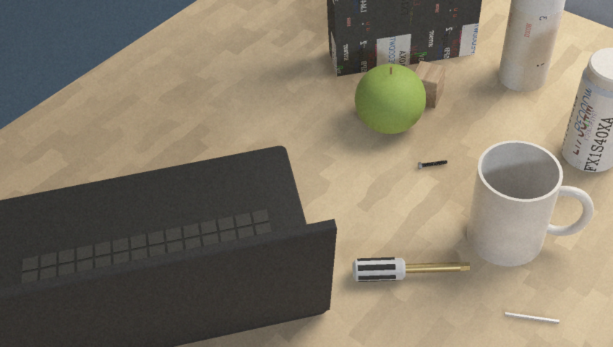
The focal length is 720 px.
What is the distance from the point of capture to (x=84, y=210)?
80.7 cm

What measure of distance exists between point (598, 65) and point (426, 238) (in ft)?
0.809

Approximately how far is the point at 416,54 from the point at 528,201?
0.343m

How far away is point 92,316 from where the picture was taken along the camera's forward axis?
57.1 centimetres

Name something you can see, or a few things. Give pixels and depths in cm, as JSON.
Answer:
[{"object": "block", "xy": [431, 81], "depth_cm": 86.9}, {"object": "laptop", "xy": [168, 282], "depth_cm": 54.0}, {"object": "screwdriver", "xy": [398, 268], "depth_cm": 71.8}]

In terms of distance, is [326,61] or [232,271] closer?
[232,271]

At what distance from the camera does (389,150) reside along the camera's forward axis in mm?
855

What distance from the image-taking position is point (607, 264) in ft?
2.397

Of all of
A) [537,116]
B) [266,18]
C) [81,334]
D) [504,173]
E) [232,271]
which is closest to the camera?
[232,271]

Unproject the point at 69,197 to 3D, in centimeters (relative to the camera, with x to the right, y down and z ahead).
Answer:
(-26.9, 2.8, 82.0)

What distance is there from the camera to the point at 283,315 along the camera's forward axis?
687mm

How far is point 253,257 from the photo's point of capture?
53.4 cm

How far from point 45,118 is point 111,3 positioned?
139.6 cm

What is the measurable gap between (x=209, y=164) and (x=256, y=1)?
34.0 cm

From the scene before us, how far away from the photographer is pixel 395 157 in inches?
33.35

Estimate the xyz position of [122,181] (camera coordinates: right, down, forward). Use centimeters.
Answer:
(-21.2, 0.9, 83.2)

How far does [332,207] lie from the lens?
802 mm

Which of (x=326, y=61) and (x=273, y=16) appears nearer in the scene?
(x=326, y=61)
